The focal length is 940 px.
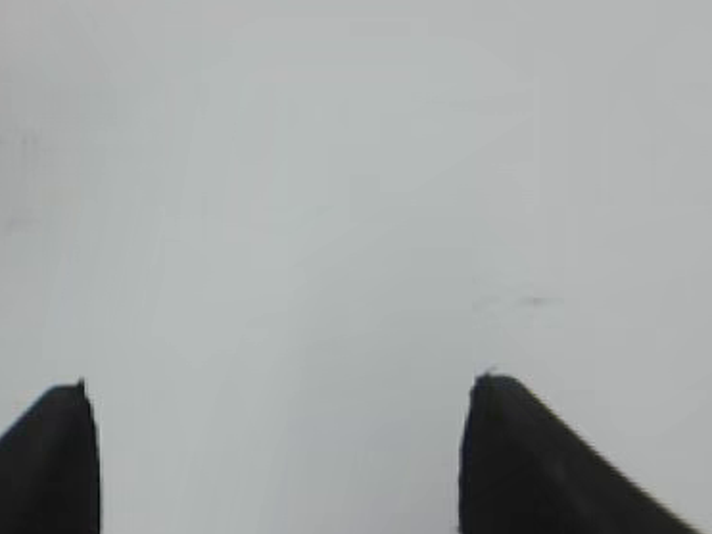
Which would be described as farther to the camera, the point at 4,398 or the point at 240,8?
the point at 240,8

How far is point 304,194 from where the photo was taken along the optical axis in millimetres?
447

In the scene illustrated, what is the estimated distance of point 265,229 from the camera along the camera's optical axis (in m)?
0.435

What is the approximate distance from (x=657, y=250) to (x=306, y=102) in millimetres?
183

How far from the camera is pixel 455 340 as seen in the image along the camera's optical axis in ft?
1.338

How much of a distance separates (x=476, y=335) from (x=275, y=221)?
106mm

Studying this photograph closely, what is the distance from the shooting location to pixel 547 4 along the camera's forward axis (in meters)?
0.522

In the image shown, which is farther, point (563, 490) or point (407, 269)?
point (407, 269)

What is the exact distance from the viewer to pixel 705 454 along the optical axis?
15.17 inches

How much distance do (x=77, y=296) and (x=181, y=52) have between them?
0.154 metres

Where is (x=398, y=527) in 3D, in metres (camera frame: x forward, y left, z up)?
(0.363, -0.016, -0.099)

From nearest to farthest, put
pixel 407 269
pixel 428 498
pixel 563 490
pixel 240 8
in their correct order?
pixel 563 490 < pixel 428 498 < pixel 407 269 < pixel 240 8

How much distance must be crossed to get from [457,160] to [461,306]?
0.268ft

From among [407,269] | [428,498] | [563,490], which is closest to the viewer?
[563,490]

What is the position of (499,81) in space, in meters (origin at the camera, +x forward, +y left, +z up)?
(0.490, -0.073, 0.095)

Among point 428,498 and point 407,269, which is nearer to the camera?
point 428,498

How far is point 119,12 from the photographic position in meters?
0.509

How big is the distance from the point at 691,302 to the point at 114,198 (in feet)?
0.872

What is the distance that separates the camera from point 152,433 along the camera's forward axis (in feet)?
1.242

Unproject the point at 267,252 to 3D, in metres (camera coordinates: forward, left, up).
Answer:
(0.428, 0.040, 0.007)

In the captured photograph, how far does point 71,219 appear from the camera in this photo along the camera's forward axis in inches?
17.08

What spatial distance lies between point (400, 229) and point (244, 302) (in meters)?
0.081

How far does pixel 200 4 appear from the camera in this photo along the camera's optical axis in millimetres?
513
